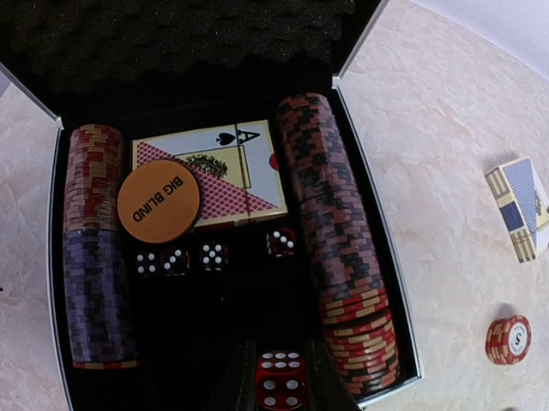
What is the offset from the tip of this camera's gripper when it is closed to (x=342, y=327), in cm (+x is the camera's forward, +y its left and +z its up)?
(4.9, -3.3, -1.1)

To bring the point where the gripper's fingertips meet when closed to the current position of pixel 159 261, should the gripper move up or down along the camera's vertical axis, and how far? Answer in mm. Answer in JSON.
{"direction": "up", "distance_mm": 19}

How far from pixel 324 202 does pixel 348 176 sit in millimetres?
22

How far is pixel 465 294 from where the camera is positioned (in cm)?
19.6

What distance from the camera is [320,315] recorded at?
0.156 meters

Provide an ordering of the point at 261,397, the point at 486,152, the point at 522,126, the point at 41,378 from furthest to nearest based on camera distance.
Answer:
the point at 522,126 > the point at 486,152 > the point at 41,378 > the point at 261,397

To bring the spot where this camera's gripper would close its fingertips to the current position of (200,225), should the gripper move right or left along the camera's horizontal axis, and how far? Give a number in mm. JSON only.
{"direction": "left", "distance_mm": 44}

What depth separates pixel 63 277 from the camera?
0.449 feet

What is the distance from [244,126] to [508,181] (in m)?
0.230

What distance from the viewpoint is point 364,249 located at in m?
0.153

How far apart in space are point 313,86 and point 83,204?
0.526 ft

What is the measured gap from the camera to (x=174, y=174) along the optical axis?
0.543 feet

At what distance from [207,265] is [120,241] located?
2.01 inches

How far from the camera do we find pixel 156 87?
0.174 m

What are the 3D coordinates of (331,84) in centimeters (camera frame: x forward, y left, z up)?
(19.8, -3.9, 8.5)

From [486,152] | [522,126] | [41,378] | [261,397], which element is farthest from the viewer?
[522,126]

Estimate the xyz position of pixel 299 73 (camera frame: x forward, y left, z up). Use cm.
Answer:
(19.0, -1.6, 8.9)

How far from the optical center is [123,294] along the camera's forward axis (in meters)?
0.143

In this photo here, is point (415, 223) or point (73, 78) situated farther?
point (415, 223)

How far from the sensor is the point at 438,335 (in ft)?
0.602

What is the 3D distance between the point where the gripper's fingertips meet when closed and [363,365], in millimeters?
65

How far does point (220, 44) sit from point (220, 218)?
0.345 ft

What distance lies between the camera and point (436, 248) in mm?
206

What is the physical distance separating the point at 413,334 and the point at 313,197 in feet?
0.324

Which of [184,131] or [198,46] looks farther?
[184,131]

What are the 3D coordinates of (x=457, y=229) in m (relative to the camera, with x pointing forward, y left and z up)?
(0.213, -0.146, -0.018)

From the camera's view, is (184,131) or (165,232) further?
(184,131)
